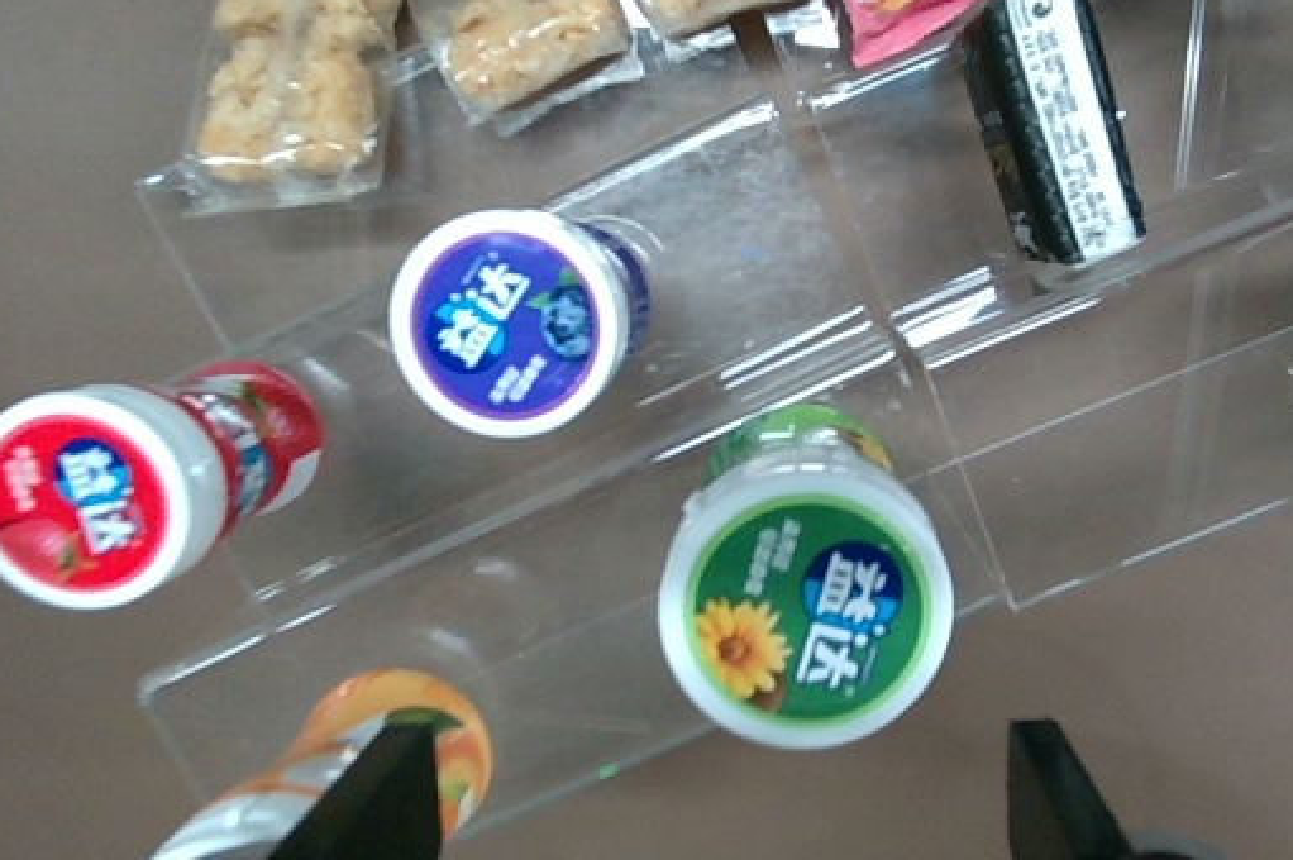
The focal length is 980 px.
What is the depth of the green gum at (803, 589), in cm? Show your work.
Real size ≈ 5.7 cm
Edge pixels: (690, 703), (905, 488)
Size in the image = √((905 - 690)² + (703 - 488)²) = 304 px
Distance = focal length · real size / size in the image = 980 · 5.7 / 304 = 18.4 cm
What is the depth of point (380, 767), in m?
0.122
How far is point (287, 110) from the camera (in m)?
0.336
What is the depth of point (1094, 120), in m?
0.255
